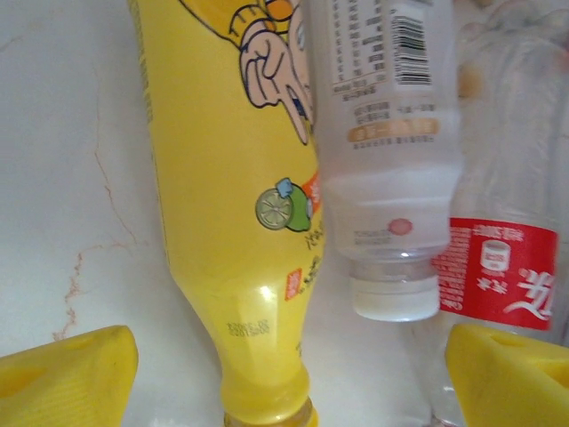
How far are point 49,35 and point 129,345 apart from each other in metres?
0.16

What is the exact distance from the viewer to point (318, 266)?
5.26 inches

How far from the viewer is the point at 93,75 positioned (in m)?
0.17

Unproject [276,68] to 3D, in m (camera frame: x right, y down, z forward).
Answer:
(-0.003, -0.048, 0.116)

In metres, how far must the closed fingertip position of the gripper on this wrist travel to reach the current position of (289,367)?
0.05

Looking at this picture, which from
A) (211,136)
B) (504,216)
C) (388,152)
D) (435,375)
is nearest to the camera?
(211,136)

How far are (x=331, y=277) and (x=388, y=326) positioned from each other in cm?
4.5

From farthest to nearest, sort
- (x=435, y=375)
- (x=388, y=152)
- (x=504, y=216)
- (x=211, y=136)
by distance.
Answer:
(x=435, y=375), (x=504, y=216), (x=388, y=152), (x=211, y=136)

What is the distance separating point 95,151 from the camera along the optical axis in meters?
0.17

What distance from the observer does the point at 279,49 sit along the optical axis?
117 mm

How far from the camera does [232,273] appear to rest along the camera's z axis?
0.376 ft

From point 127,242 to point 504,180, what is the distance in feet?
0.60

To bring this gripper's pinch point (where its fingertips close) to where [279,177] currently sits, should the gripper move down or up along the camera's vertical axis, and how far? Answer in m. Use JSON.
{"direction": "up", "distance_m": 0.047}

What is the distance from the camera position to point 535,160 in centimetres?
17.0

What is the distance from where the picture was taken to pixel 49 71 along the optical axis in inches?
6.43

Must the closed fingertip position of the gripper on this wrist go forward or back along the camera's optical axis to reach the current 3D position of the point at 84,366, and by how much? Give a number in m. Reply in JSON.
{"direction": "back", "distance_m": 0.020}

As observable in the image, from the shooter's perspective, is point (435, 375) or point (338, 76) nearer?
point (338, 76)

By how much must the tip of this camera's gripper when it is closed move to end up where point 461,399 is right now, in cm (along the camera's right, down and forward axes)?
(4.3, 1.2, -0.7)

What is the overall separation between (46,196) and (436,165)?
0.567 feet

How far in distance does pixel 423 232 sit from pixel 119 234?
0.455ft

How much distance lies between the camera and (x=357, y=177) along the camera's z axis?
0.468 feet

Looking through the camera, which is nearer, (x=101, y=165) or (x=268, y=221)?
(x=268, y=221)

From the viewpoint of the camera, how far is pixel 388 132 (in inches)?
5.43

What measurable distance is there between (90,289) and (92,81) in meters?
0.10

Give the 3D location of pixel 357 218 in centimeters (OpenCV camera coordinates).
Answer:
(3.1, 0.2, 14.8)

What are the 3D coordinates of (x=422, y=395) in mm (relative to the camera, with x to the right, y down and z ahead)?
(79, 105, 199)

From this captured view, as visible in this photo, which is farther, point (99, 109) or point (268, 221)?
point (99, 109)
